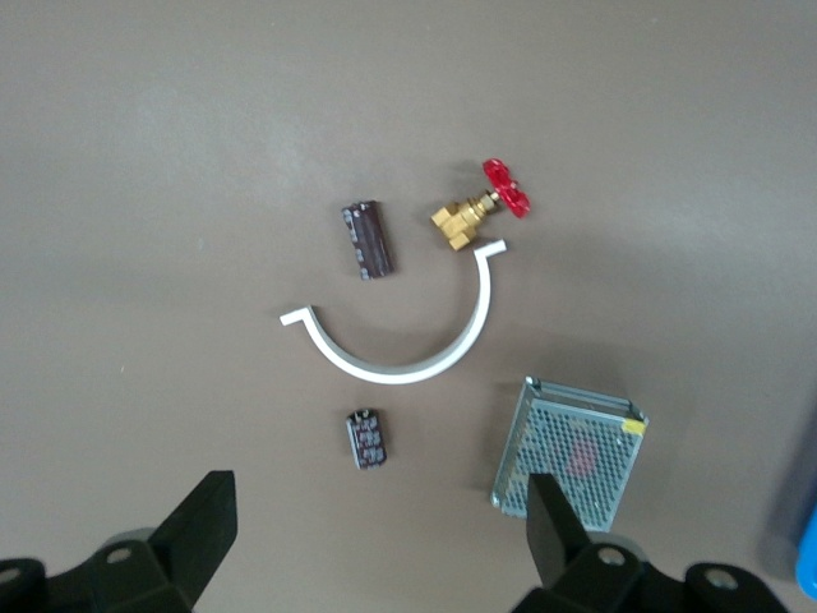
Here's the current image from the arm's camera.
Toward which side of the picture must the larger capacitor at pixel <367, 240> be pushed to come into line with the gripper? right
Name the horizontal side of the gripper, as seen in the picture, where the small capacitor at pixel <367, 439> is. left
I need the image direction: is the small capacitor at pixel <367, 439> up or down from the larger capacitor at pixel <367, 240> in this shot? down
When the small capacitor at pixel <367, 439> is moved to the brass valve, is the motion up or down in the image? up
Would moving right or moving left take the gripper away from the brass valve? left
